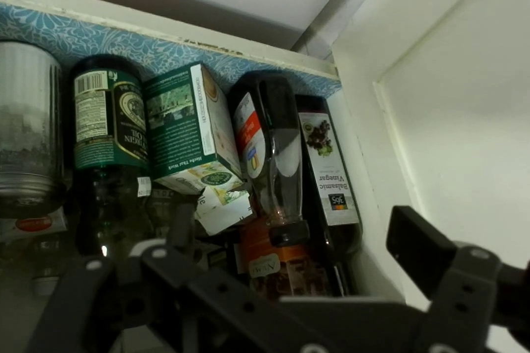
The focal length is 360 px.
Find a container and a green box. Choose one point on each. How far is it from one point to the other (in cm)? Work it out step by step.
Container: pixel (13, 167), depth ≈ 27.3 cm
Green box: pixel (191, 134), depth ≈ 34.1 cm
Gap in the image plane ≈ 13.2 cm
Depth gap = 34.1 - 27.3 = 6.8 cm
Total distance = √(gap in the image plane² + depth gap²) = √(13.2² + 6.8²) = 14.8 cm
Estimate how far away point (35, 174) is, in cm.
27.9
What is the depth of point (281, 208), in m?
0.36
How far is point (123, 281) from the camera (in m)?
0.11
